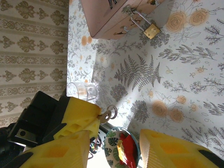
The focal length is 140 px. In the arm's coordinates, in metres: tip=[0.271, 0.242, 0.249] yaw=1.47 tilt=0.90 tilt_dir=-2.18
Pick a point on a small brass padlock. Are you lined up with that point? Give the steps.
Small brass padlock: pixel (151, 31)
Going straight down, the gripper lands at: (207, 97)
Gap right in the image ≈ -0.103 m
Gap up in the image ≈ 0.141 m
Image right, in the arm's axes = (cos(yaw), sin(yaw)) = (cos(1.47), sin(1.47)) = (0.101, 0.995)
Image up, in the arm's axes = (-sin(yaw), cos(yaw)) = (-0.995, 0.101)
Move = gap right · image right + gap up · image up = -0.103 · (0.101, 0.995) + 0.141 · (-0.995, 0.101) = (-0.151, -0.088) m
New position = tip + move = (0.271, 0.242) + (-0.151, -0.088) = (0.120, 0.154) m
Length of the move = √((-0.151)² + (-0.088)²) = 0.175 m
Lined up (within 0.02 m)? 0.175 ≥ 0.02, so no
